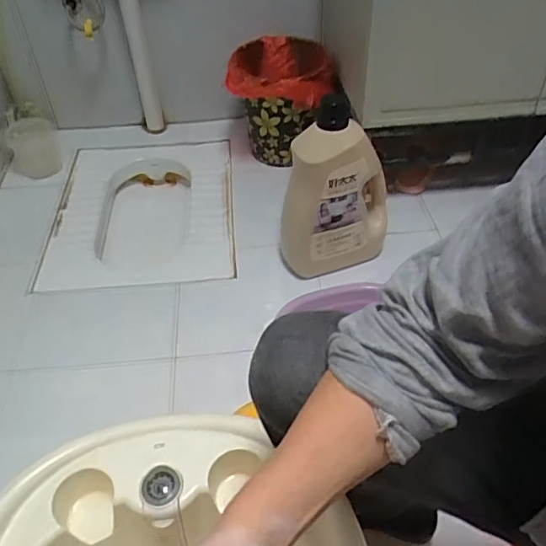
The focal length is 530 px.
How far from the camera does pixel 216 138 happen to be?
1500 millimetres

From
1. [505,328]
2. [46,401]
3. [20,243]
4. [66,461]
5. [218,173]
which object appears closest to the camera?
[505,328]

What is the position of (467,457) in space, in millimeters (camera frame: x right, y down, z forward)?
(148, 141, 405)

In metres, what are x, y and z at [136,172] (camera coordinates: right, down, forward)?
(-0.382, -0.281, 1.479)

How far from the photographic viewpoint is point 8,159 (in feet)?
4.52

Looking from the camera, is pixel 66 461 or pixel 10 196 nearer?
pixel 66 461

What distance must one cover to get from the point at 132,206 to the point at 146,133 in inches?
8.16

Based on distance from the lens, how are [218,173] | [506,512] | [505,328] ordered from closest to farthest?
[505,328], [506,512], [218,173]

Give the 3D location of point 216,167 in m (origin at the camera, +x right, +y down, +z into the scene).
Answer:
(-0.157, -0.296, 1.485)

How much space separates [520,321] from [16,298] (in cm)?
104.6

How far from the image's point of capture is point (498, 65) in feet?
3.34

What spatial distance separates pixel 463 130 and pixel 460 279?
36.38 inches

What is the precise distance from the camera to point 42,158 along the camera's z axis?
4.757 ft

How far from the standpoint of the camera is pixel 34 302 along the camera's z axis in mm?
1119

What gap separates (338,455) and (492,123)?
1024 millimetres

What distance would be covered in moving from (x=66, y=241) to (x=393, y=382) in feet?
3.56

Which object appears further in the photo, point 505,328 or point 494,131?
point 494,131

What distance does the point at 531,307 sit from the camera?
296 mm

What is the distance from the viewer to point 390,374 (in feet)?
1.11

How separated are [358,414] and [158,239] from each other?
1257 millimetres

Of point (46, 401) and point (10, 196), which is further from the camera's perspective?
point (10, 196)

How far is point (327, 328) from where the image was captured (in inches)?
16.22

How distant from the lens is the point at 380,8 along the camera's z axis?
957 mm
